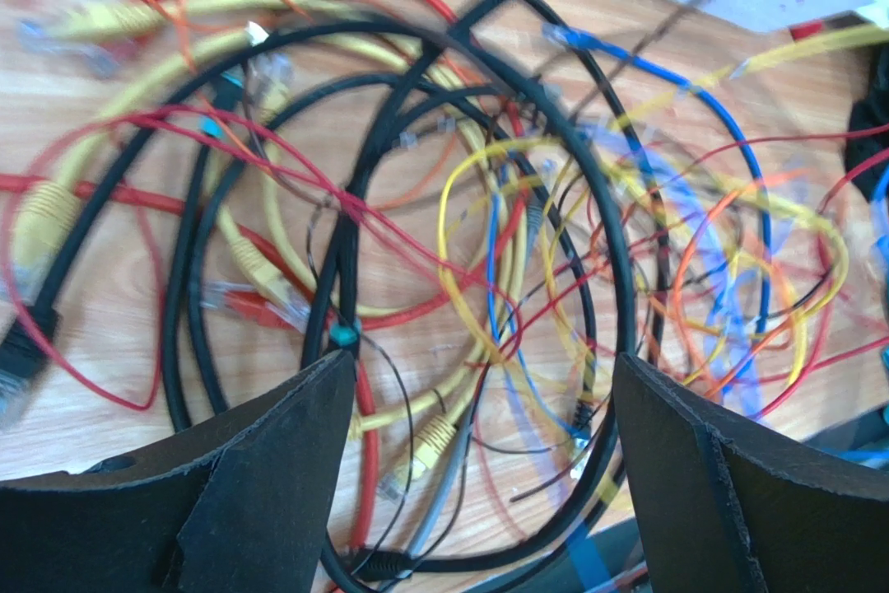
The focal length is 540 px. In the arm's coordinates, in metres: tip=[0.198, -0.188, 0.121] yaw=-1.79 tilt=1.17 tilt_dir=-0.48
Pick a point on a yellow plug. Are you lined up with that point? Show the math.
Yellow plug: pixel (433, 439)
Going straight down, the gripper lands at: (360, 387)
Offset right in the picture ≈ 0.034 m
Offset up in the picture ≈ -0.022 m
Picture right, in the arm's axes = (cos(yaw), sin(yaw)) = (cos(-1.79), sin(-1.79)) = (-0.217, -0.976)
Picture up, in the arm's axes = (-sin(yaw), cos(yaw)) = (0.976, -0.217)
Move = offset right × picture right + offset up × picture up = 0.034 × (-0.217, -0.976) + (-0.022) × (0.976, -0.217) = (-0.029, -0.028) m
New position = tip + move = (0.198, -0.188) + (-0.029, -0.028) = (0.169, -0.216) m
Length of the move = √((-0.029)² + (-0.028)²) = 0.040 m
Lined up (within 0.02 m)? 0.040 ≥ 0.02, so no
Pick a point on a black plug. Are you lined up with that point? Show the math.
Black plug: pixel (16, 359)
Going straight down, the gripper lands at: (360, 387)
Offset right in the picture ≈ -0.121 m
Offset up in the picture ≈ 0.005 m
Picture right, in the arm's axes = (cos(yaw), sin(yaw)) = (cos(-1.79), sin(-1.79)) = (-0.217, -0.976)
Picture up, in the arm's axes = (-sin(yaw), cos(yaw)) = (0.976, -0.217)
Move = offset right × picture right + offset up × picture up = -0.121 × (-0.217, -0.976) + 0.005 × (0.976, -0.217) = (0.031, 0.117) m
New position = tip + move = (0.198, -0.188) + (0.031, 0.117) = (0.229, -0.071) m
Length of the move = √(0.031² + 0.117²) = 0.121 m
Lined up (within 0.02 m)? 0.121 ≥ 0.02, so no
